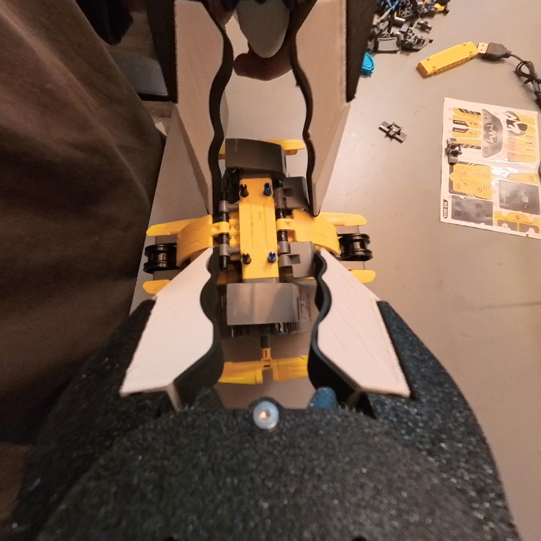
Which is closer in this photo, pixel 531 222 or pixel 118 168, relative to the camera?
pixel 118 168

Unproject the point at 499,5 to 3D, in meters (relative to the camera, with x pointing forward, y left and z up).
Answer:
(0.363, -0.366, 0.424)

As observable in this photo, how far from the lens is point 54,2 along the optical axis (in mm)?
184

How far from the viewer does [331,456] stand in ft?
0.150

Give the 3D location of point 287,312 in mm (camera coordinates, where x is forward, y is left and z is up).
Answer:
(135, -10, -25)

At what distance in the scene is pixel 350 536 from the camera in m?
0.037

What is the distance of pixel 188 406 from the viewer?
0.220ft

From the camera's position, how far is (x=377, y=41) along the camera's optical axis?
32.9cm

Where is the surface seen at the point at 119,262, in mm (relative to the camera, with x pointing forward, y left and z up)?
(253, 169, 9)

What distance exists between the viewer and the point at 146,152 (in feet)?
0.943

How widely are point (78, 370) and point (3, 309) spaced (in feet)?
0.297

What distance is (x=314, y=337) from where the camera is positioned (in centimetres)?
7.6

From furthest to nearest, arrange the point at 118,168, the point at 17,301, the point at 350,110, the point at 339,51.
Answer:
the point at 350,110
the point at 118,168
the point at 17,301
the point at 339,51

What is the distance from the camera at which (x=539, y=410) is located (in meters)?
0.238

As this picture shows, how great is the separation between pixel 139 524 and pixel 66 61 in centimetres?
31.7

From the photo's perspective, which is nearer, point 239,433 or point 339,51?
point 239,433

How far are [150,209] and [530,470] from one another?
0.500 metres

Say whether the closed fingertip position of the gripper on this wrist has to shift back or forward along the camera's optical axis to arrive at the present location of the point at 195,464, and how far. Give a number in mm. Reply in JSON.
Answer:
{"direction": "back", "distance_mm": 108}

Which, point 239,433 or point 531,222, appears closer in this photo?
point 239,433

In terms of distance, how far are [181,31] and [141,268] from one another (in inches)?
8.82

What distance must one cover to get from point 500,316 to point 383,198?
0.620 ft

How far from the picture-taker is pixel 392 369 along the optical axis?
6.6 centimetres

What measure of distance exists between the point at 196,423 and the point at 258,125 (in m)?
0.351

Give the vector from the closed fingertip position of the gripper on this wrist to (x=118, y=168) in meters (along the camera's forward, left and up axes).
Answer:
(0.081, 0.156, 0.090)

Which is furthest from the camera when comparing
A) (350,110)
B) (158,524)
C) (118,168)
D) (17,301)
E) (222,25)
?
(350,110)

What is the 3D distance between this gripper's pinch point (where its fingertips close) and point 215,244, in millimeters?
38

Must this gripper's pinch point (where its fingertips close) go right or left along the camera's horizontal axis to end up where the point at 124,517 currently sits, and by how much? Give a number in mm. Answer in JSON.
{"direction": "left", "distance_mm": 25}
